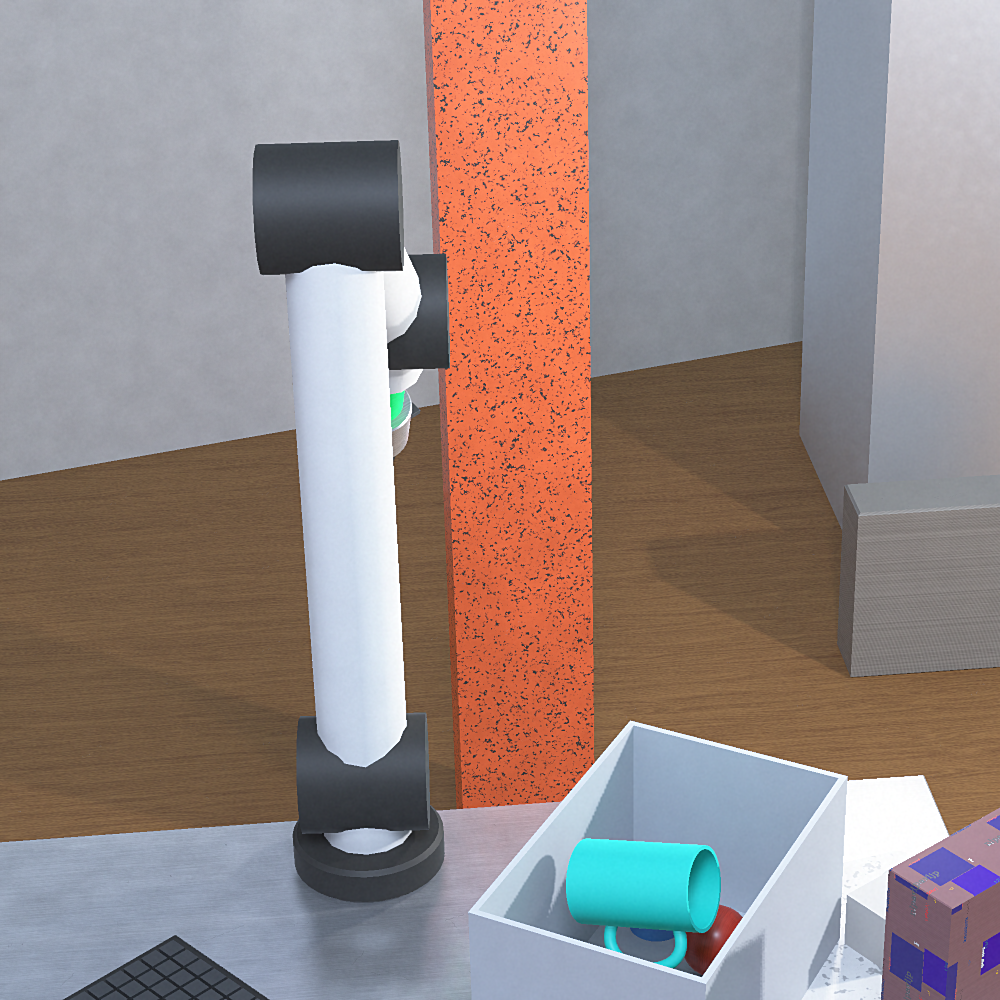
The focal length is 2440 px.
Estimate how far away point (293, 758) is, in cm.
376.9
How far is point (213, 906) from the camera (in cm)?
218.9
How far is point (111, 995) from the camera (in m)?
2.06
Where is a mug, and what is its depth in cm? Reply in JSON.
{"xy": [644, 889], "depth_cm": 193.9}
